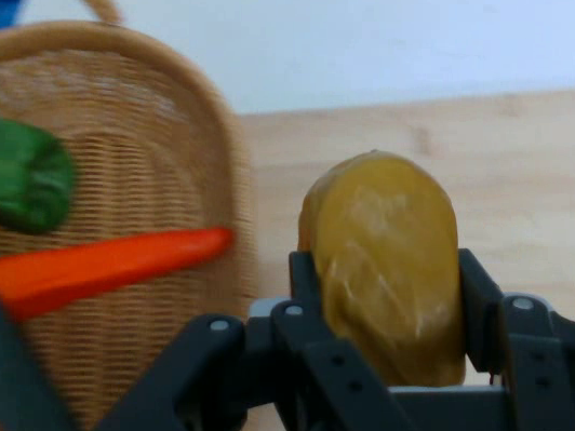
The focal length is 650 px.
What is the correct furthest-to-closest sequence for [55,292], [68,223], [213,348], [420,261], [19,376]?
[68,223] > [55,292] > [19,376] > [420,261] > [213,348]

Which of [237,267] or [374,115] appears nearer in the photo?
[237,267]

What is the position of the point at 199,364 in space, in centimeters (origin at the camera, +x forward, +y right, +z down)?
(12.6, -1.7, 2.9)

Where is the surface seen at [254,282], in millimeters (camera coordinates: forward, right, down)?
(375, -19, 39)

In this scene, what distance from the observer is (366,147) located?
1.545 ft

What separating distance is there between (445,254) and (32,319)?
33.1 cm

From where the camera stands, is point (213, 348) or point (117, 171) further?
point (117, 171)

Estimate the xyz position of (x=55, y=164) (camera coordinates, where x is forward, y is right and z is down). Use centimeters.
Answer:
(43.7, -15.5, -3.4)

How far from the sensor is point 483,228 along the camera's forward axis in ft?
1.441

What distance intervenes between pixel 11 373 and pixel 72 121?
20.4 centimetres

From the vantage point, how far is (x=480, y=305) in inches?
6.33

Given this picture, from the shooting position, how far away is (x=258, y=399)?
0.481ft

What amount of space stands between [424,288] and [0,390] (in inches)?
10.33

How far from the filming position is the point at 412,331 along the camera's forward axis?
163mm

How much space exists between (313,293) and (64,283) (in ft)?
0.933

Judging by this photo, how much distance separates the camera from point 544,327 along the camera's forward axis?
5.31 inches

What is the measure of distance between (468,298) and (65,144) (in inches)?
14.87

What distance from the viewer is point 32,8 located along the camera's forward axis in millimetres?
544

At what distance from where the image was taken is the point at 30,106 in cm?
47.5

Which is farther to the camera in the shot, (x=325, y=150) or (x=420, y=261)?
(x=325, y=150)

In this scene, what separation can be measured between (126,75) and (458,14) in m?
0.256

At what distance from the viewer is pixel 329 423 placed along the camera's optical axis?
0.108 m

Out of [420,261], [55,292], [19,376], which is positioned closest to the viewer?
[420,261]
